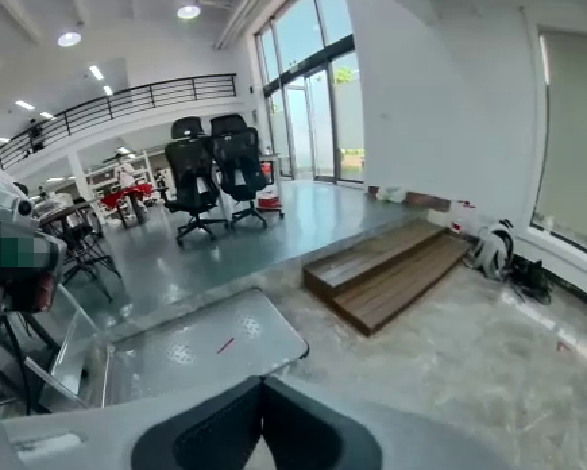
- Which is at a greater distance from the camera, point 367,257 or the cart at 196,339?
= point 367,257
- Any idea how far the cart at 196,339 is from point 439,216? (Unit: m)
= 2.942
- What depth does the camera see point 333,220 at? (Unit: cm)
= 223.1
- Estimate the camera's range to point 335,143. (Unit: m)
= 4.180
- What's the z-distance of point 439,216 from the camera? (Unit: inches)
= 95.4
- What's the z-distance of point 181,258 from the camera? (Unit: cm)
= 165.3
